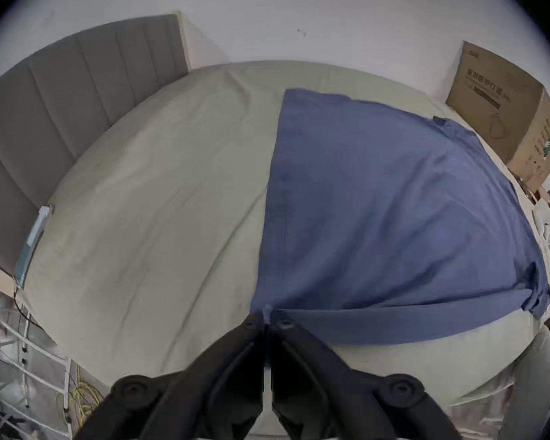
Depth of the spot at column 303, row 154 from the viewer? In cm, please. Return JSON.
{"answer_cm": 23}
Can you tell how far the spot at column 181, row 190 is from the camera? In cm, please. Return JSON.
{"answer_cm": 19}
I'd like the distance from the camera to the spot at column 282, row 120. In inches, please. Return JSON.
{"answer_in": 11}
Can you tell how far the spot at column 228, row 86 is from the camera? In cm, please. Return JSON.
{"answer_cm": 41}
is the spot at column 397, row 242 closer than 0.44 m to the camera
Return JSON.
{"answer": true}
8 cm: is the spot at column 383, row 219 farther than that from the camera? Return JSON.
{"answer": true}
